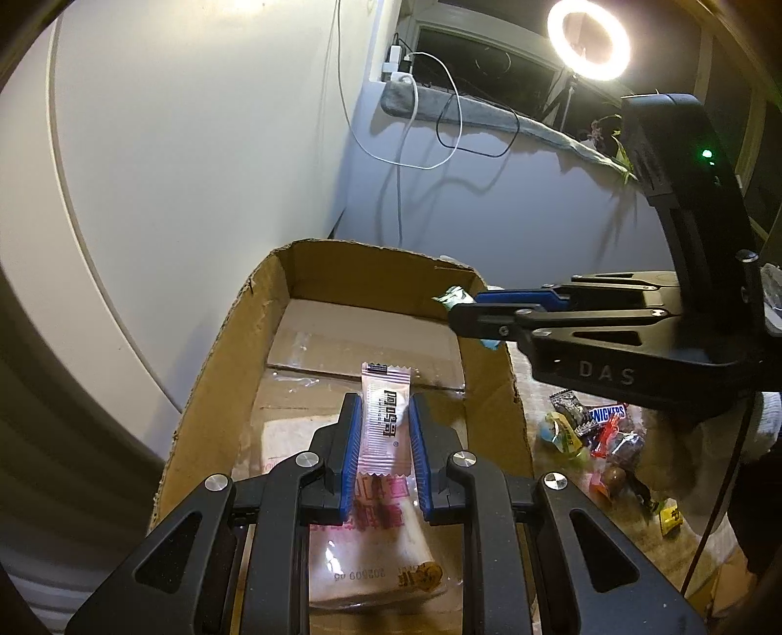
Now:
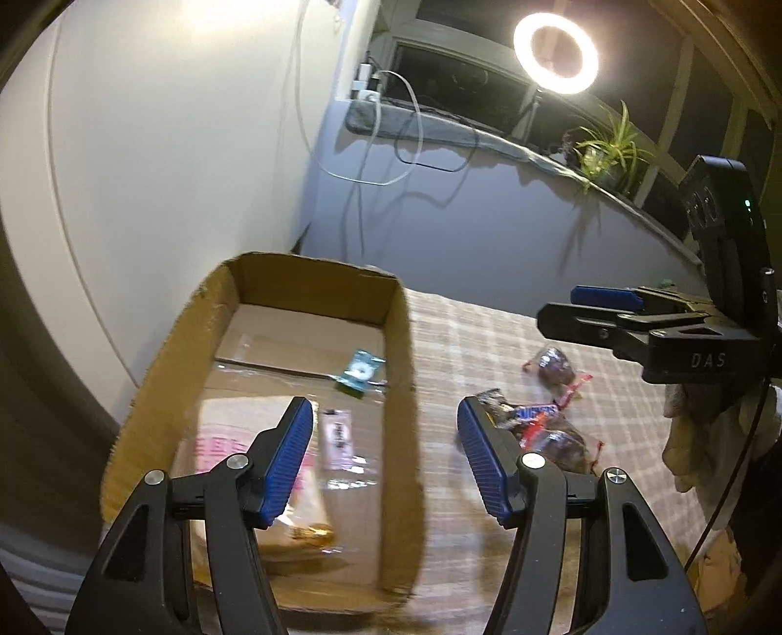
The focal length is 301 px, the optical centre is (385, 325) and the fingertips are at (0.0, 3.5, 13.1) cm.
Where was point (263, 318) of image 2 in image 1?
[317, 315]
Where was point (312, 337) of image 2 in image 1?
[378, 337]
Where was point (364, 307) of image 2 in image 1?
[433, 302]
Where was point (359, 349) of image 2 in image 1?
[432, 349]
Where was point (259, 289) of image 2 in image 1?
[312, 281]
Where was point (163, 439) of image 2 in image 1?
[215, 467]
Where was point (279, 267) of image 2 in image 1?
[337, 256]
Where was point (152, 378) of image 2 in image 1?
[199, 394]
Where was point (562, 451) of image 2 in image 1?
[634, 454]
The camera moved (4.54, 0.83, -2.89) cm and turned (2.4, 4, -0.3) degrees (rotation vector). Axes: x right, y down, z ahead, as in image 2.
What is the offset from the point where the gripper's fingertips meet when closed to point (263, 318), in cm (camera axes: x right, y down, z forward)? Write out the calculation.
Match in image 1: (317, 315)
Lens distortion: too large to triangulate
Estimated depth ≈ 27.9 cm
Right of the camera ≈ -12.0 cm
Down from the camera ≈ -0.7 cm
Offset = (right, down, depth) - fingertips = (-12.0, -0.7, 27.9) - (0.0, 3.5, 13.1) = (-12.0, -4.2, 14.8) cm
Would the fingertips close on that exact spot? no
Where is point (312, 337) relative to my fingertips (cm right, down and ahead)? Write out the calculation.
Match in image 1: (378, 337)
Lens distortion: small
Corrected for the turn = (378, 337) rotated by (-2.4, -4, 0.3) degrees = (357, 350)
Disparity in x = 357 - 312 = 45 px
Pixels from centre = 357 - 385 = -28 px
Depth = (focal length × move right - pixels from centre × move ahead) / disparity = (301 × 4.54 - (-28) × (-2.89)) / 45 = (1366.54 - 80.92) / 45 = 1285.62 / 45 = 28.6 cm
Right of the camera = (x - centre x) × depth / focal length = (312 - 385) × 28.6 / 301 = -6.9 cm
Down from the camera = (y - centre y) × depth / focal length = (337 - 325) × 28.6 / 301 = 1.1 cm
Offset = (right, down, depth) - fingertips = (-6.9, 1.1, 28.6) - (0.0, 3.5, 13.1) = (-6.9, -2.4, 15.5) cm
Would the fingertips close on that exact spot? no
